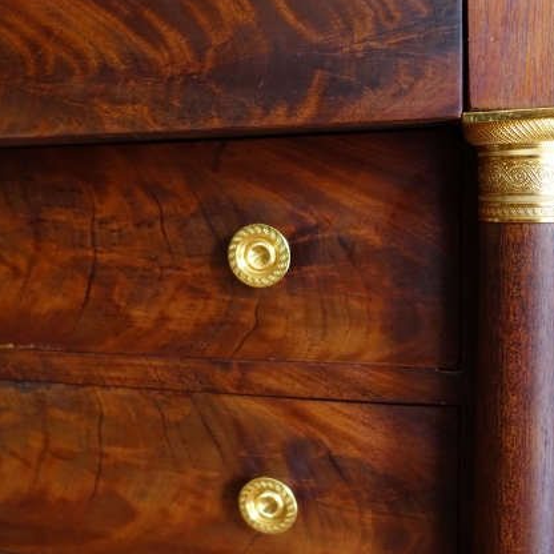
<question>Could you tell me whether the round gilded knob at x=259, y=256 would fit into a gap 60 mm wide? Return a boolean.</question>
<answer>True</answer>
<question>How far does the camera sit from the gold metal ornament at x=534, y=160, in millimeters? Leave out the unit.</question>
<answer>638</answer>
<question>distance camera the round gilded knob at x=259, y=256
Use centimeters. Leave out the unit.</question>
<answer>72</answer>
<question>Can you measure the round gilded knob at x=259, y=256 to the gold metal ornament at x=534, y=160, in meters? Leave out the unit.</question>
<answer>0.19</answer>
